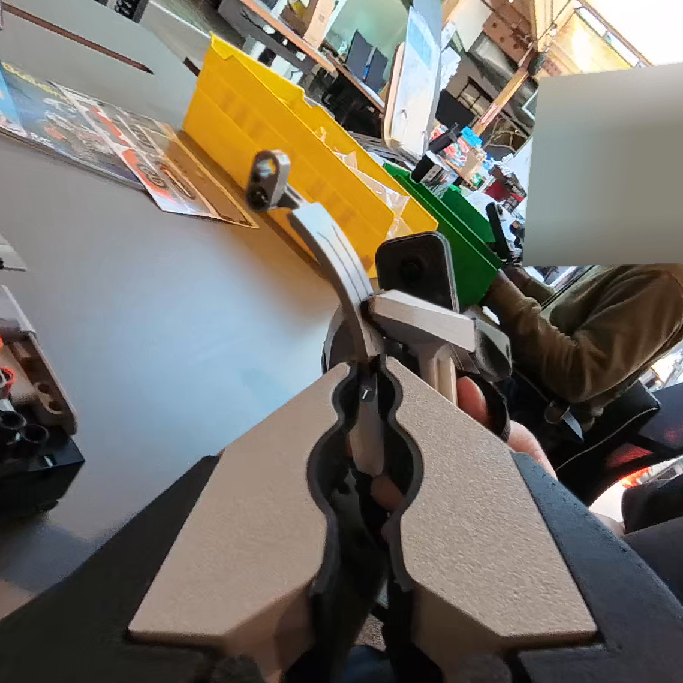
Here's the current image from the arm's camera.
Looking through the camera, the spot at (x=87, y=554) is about 7.1 inches away.
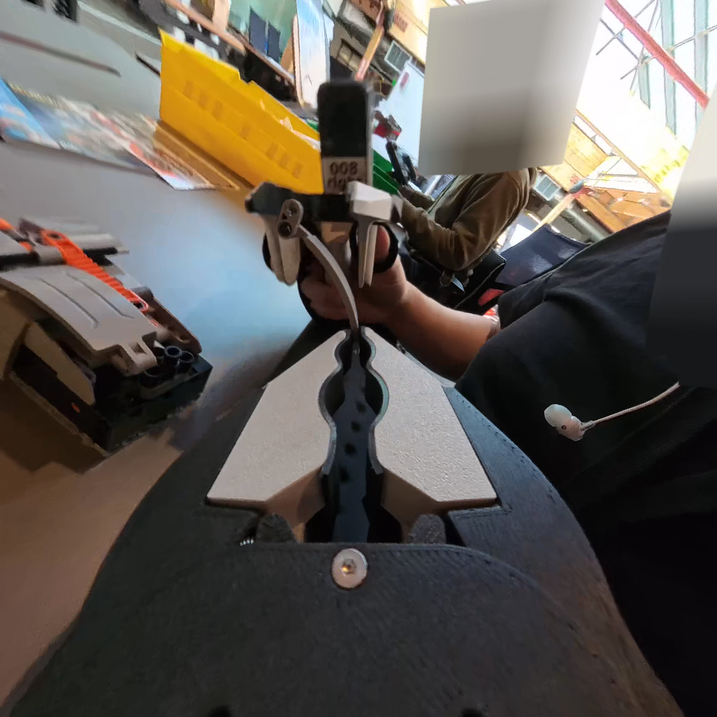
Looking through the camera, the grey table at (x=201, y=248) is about 11.9 inches away.
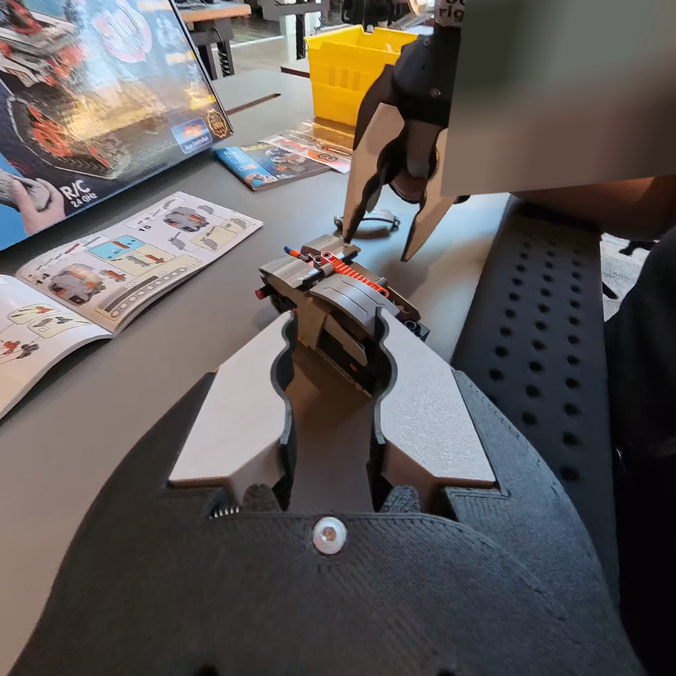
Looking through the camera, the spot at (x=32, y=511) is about 5.9 inches away.
